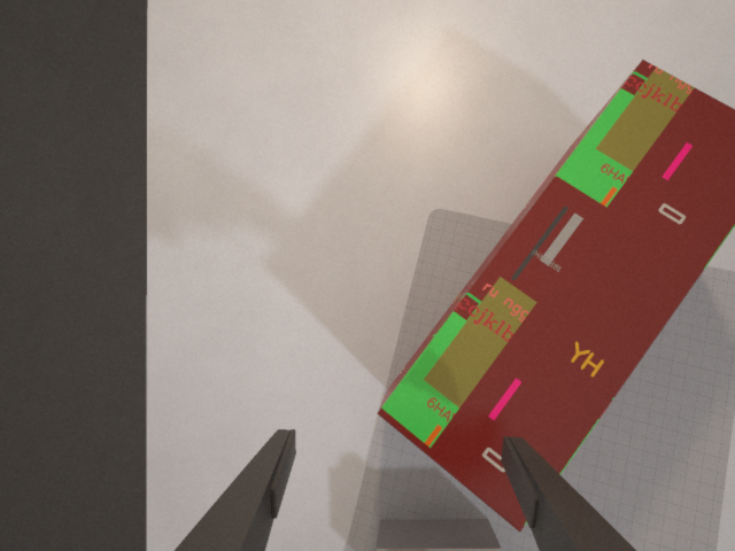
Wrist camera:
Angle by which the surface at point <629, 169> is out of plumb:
90 deg
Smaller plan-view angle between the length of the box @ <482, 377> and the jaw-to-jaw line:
54 deg
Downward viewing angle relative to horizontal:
79 deg
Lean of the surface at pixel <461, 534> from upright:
0 deg
